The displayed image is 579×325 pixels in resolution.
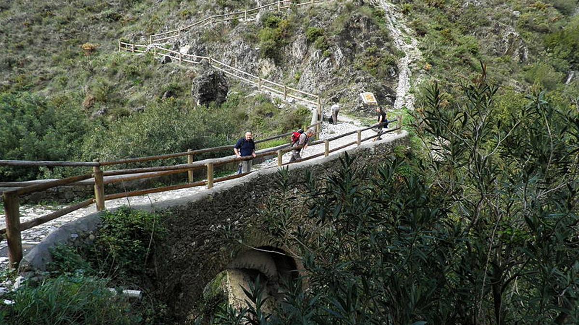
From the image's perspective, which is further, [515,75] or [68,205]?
[515,75]

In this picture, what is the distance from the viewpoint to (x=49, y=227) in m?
5.51

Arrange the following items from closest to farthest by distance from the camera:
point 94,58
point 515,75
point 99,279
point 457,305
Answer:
1. point 457,305
2. point 99,279
3. point 515,75
4. point 94,58

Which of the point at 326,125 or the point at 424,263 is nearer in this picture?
the point at 424,263

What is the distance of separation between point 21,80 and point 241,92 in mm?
20613

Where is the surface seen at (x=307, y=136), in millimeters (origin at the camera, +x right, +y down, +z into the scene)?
(564, -828, 10422)

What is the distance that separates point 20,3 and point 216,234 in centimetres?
4719

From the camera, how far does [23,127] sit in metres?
10.8

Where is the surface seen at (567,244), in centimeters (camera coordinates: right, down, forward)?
(219, 65, 263)

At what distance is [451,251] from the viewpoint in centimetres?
307

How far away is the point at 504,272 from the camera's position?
3.51m

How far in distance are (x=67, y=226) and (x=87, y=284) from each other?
139 cm

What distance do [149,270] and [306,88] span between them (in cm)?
1978

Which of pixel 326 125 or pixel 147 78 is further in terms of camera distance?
pixel 147 78

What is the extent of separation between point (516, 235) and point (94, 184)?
5.68m

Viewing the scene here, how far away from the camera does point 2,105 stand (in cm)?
1173

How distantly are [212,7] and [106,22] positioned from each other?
1388cm

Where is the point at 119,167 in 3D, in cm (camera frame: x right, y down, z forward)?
(-561, 16, 1106)

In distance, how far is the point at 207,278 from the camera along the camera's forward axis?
6.80m

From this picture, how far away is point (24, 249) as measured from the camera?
15.0 feet

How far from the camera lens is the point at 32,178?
9.19m

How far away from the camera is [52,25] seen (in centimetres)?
3669

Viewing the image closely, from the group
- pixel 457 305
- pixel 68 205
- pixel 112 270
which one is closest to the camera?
pixel 457 305
